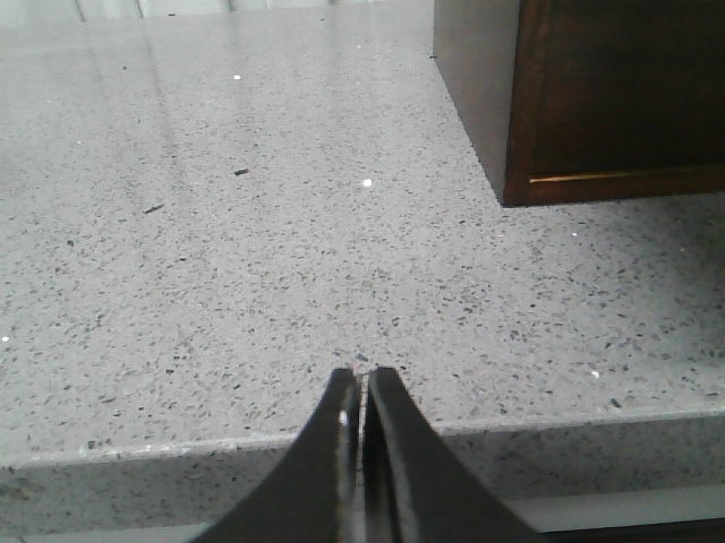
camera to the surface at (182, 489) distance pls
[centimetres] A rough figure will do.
About 17 cm
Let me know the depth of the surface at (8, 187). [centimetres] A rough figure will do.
About 32 cm
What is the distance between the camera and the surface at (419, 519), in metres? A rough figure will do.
About 0.06 m
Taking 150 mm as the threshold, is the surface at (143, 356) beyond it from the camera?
Yes
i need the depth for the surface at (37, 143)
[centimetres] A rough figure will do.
About 38 cm
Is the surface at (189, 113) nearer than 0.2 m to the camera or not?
No
